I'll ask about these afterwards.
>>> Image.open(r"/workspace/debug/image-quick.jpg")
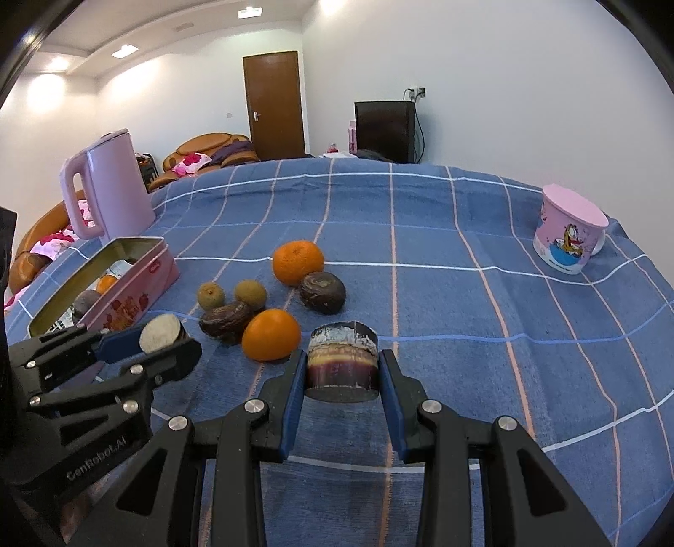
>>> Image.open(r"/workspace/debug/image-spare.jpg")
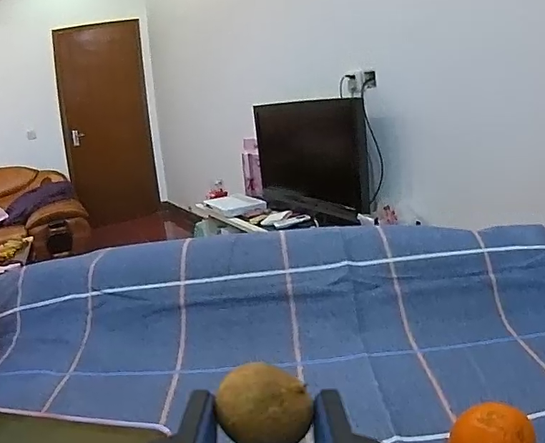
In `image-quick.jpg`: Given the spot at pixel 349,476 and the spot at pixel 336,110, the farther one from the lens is the spot at pixel 336,110.
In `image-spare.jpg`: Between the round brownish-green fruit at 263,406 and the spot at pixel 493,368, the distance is 236 mm.
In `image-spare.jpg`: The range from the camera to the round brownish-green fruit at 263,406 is 104 mm.
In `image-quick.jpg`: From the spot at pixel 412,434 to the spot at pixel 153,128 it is 4686 mm.
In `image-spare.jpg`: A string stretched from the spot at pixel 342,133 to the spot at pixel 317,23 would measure 610 mm.
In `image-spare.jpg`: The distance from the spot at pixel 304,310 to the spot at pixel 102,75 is 4248 mm.
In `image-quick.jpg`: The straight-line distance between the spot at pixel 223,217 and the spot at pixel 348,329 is 346 mm.
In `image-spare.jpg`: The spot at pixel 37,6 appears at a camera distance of 3453 mm.
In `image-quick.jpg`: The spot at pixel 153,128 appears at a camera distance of 2657 mm.
